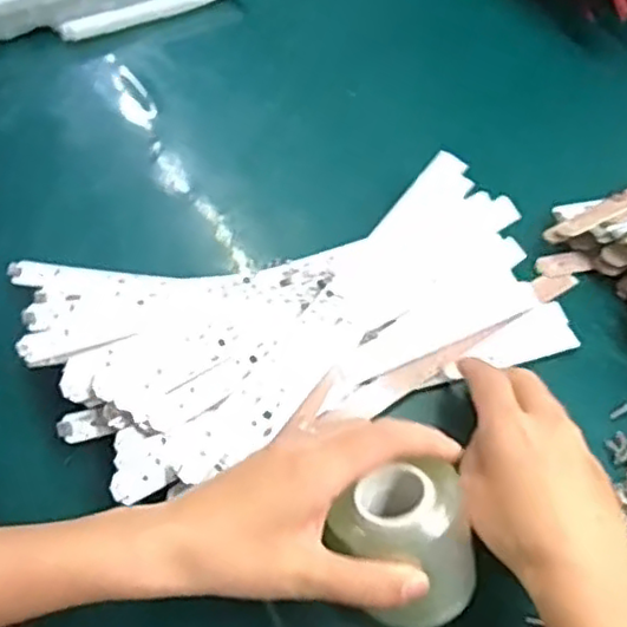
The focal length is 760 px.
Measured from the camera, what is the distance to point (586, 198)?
22.35 inches

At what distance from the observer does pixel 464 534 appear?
0.361 metres

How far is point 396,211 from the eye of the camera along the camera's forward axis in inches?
19.69

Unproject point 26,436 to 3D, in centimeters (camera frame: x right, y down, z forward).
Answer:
(-16.4, 7.0, 41.6)

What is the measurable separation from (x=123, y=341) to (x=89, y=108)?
25.2 centimetres

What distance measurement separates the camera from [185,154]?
0.563 metres

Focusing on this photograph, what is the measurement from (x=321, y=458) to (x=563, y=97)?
17.92 inches

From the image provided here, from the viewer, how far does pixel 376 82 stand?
24.63 inches

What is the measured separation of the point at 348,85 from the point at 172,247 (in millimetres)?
216

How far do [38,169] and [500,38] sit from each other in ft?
1.397

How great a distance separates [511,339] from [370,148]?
0.183 meters

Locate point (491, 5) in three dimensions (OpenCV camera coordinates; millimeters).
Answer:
(166, -290, 737)

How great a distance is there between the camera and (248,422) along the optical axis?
41.2 centimetres

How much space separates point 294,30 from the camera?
685 millimetres

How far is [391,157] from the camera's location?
569 mm

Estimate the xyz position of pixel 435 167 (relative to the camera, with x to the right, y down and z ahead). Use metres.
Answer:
(0.080, -0.098, 0.521)

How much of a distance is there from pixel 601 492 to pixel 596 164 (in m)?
0.328

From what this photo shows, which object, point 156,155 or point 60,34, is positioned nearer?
point 156,155

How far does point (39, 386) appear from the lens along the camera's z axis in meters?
0.423
